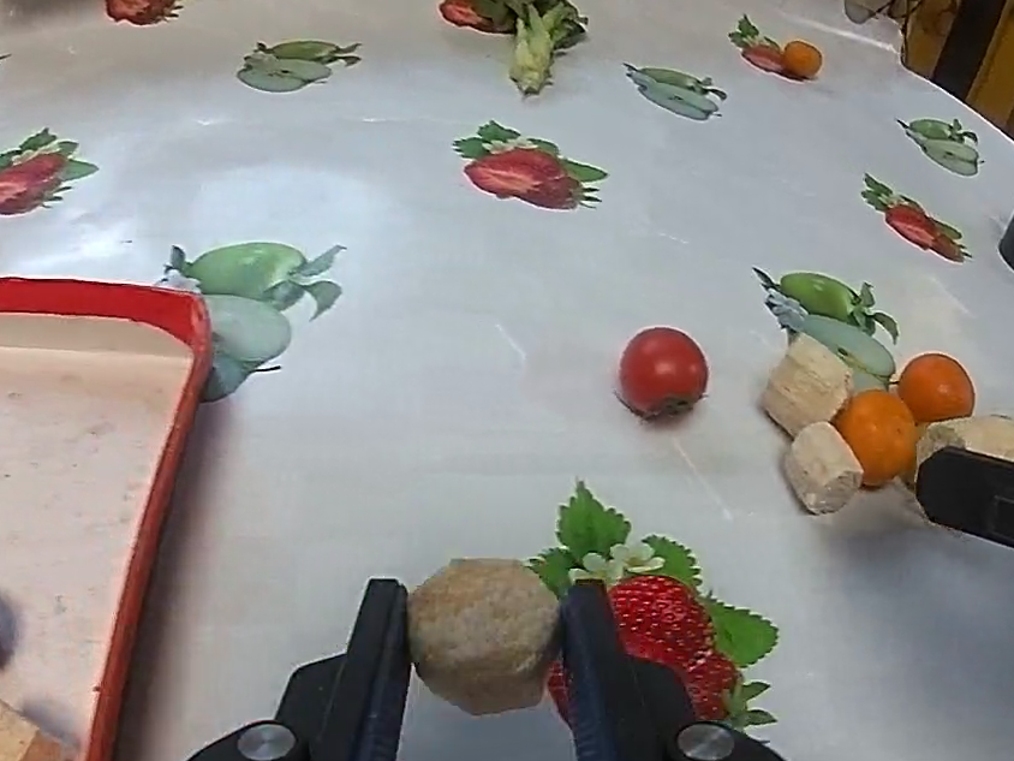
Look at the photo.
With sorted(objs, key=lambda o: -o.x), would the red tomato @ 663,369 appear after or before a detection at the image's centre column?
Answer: Before
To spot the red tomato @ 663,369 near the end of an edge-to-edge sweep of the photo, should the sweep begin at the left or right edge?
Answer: Left
